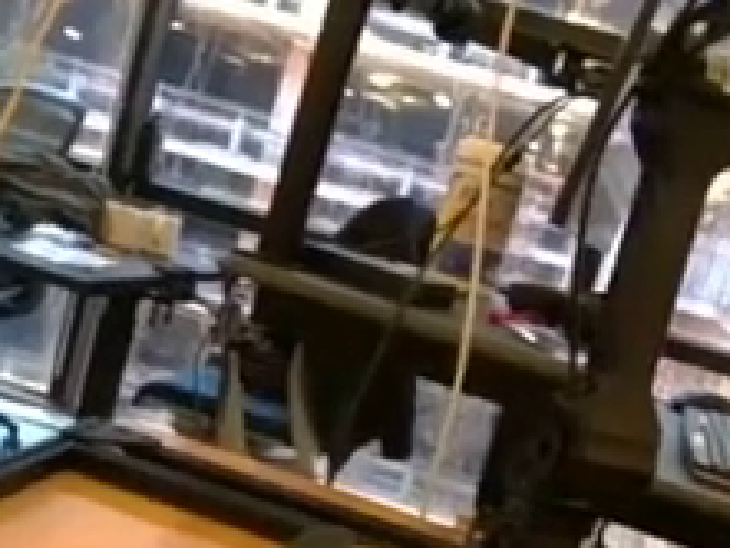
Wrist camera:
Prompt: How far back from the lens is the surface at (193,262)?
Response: 8.9 ft

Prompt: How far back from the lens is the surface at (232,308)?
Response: 4.1 ft

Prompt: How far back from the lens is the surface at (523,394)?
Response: 3.6 ft

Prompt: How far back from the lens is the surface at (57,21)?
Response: 11.9 ft

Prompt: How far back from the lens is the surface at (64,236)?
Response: 8.2 ft

